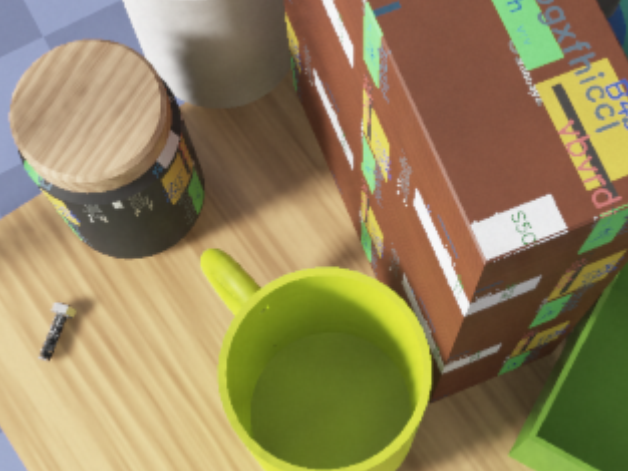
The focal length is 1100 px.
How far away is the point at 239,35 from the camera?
470 mm

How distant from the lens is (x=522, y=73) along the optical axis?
29.1 cm

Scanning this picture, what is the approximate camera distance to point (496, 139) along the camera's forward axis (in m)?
0.286

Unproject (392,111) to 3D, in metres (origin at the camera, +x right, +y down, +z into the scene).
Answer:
(0.023, -0.036, 0.318)

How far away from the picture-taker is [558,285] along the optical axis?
34.2 centimetres

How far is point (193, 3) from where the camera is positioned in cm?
43.8

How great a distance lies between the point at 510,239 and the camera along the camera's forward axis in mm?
277

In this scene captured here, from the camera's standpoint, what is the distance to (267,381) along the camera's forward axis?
48.7 centimetres

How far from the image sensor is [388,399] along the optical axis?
1.583 ft

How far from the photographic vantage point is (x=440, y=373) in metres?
0.420
